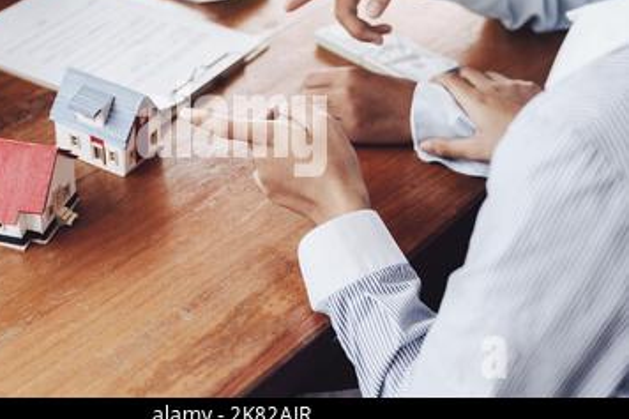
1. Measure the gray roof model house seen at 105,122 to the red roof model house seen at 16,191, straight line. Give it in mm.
That's roughly 116 mm.
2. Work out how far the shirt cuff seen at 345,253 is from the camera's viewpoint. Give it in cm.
It's roughly 105.5 cm from the lens.
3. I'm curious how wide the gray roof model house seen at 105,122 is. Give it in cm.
I'd say 10.1 cm.
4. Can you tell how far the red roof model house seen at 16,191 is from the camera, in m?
It's about 1.053 m away.
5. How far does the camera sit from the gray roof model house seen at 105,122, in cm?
The depth is 112.5 cm.
